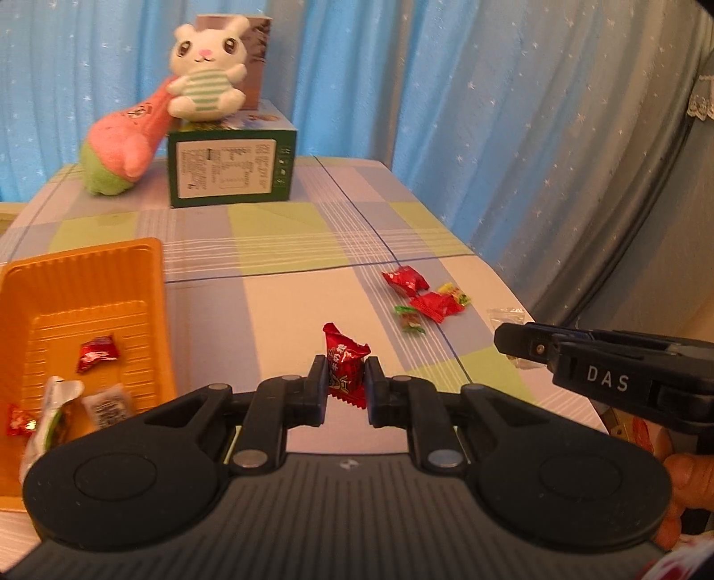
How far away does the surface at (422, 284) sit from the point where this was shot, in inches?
about 17.2 in
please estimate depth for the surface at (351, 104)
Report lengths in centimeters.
about 77.5 cm
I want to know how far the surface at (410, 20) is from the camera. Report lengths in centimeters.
about 55.4 cm
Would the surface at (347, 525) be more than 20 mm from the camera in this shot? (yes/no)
yes
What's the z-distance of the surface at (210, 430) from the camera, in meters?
about 0.072 m
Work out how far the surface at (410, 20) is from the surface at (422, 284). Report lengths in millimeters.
about 587 mm
